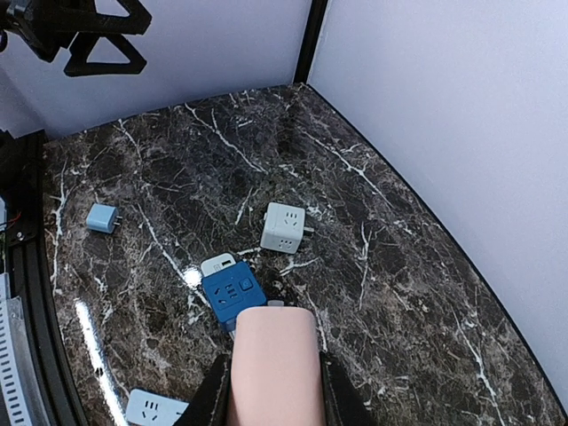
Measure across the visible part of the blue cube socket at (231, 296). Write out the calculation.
Physical size ≈ 6.1 cm
Endpoints: (211, 307), (258, 283)
Apparent size = sqrt((258 - 211)^2 + (307 - 283)^2) = 53 px
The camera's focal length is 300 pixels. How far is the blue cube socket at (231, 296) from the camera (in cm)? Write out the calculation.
Distance from the camera = focal length * physical size / apparent size = 300 * 6.1 / 53 = 34.5 cm
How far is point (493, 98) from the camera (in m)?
0.42
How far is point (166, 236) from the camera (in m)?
0.46
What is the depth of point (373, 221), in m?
0.55
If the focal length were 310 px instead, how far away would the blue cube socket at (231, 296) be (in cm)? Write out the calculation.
Distance from the camera = focal length * physical size / apparent size = 310 * 6.1 / 53 = 35.7 cm
